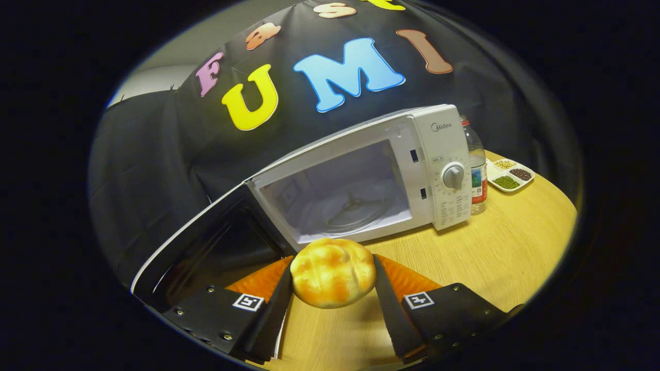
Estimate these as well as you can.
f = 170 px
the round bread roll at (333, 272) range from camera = 10.3 cm.
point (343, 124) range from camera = 56.0 cm.
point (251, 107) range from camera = 57.9 cm.
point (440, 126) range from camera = 17.6 cm.
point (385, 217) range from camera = 32.2 cm.
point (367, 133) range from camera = 20.0 cm.
